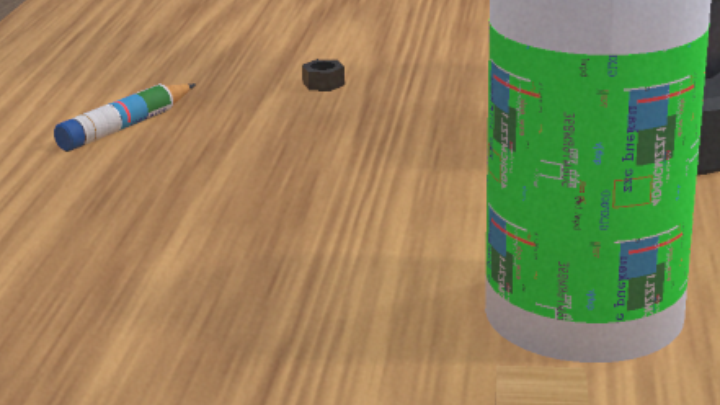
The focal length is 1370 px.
**Question:** The bottle located at (595, 93) closer than the marker located at (118, 115)?
(A) Yes (B) No
**Answer:** (A) Yes

**Question:** I need the actual distance from the bottle located at (595, 93) to the surface at (515, 89), not the on-screen one.
(A) 3 cm (B) 5 cm
**Answer:** (A) 3 cm

**Question:** Work out how far the surface at (560, 391) is from the camera's viewpoint.
(A) 39 cm (B) 26 cm
**Answer:** (A) 39 cm

**Question:** Find the depth of the nut located at (324, 75).
(A) 68 cm (B) 39 cm
**Answer:** (A) 68 cm

**Question:** What is the depth value of the surface at (528, 224)?
(A) 90 cm (B) 185 cm (C) 44 cm (D) 378 cm
**Answer:** (C) 44 cm

**Question:** How far away does the surface at (330, 38) sit from the point where this was shot?
(A) 76 cm (B) 156 cm
**Answer:** (A) 76 cm

